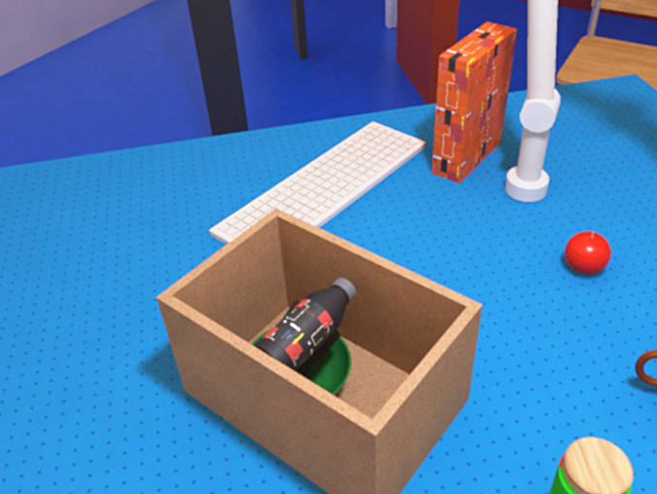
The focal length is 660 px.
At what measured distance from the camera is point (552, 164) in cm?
119.6

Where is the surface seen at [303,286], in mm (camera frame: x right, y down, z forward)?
(-34, 54, 894)

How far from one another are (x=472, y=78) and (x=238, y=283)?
1.667 ft

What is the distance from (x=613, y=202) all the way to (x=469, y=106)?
29.9 cm

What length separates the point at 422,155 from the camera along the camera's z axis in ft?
4.059

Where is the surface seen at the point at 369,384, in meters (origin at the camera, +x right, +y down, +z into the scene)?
(0.052, 0.175, 0.839)

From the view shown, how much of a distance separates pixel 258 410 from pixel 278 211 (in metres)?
0.254

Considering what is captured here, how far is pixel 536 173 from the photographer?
1089mm

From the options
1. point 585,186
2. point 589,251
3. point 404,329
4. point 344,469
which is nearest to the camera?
point 344,469

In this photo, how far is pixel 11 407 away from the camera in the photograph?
0.845 meters

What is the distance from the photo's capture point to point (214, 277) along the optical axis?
0.788 meters

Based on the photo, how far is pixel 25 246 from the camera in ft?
3.570

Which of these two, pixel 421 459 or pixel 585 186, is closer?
pixel 421 459

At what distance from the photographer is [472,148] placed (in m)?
1.149

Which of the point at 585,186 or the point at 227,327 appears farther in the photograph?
the point at 585,186

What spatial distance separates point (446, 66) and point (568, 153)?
13.26 inches

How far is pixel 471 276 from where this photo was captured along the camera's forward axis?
983 mm
